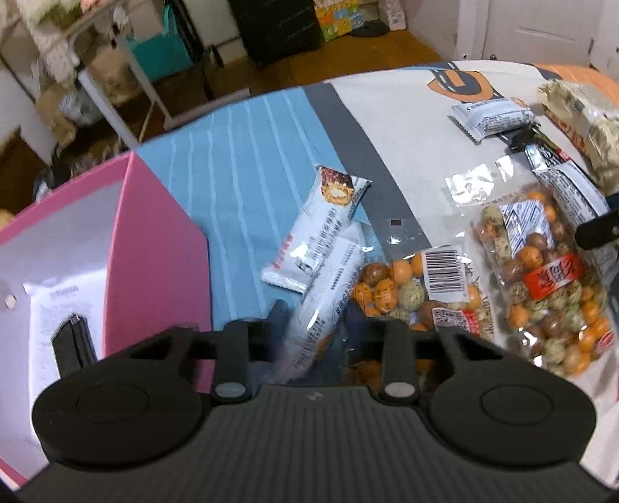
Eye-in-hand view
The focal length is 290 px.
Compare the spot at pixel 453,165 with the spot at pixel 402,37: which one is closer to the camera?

the spot at pixel 453,165

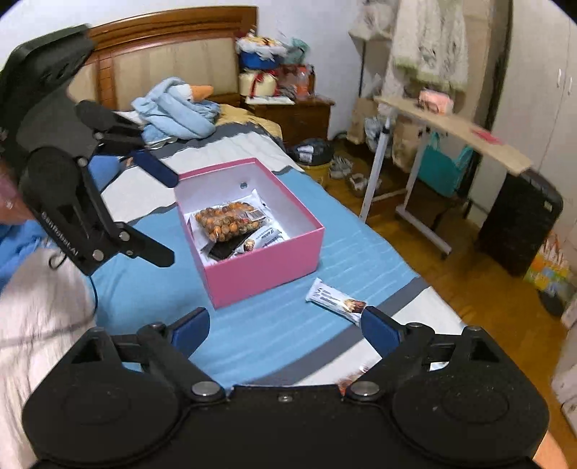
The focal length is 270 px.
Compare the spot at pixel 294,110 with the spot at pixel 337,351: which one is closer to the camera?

the spot at pixel 337,351

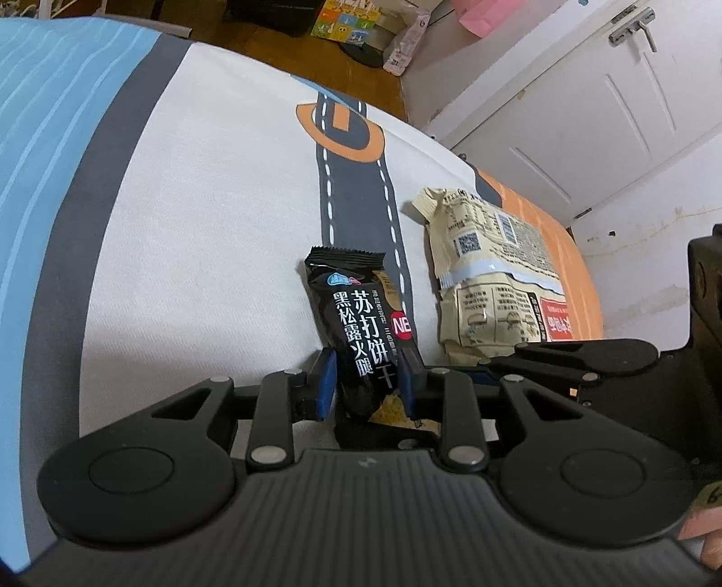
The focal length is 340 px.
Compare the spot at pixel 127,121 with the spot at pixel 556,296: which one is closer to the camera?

the spot at pixel 127,121

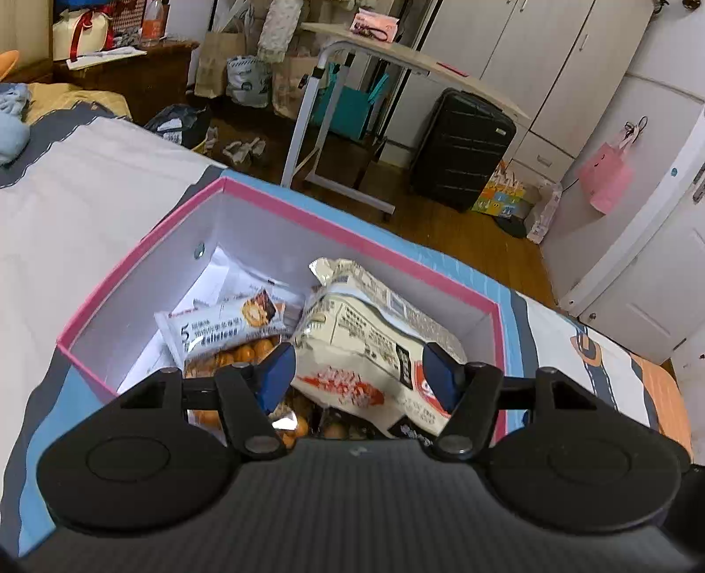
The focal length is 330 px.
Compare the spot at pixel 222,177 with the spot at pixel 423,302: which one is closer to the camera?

the spot at pixel 222,177

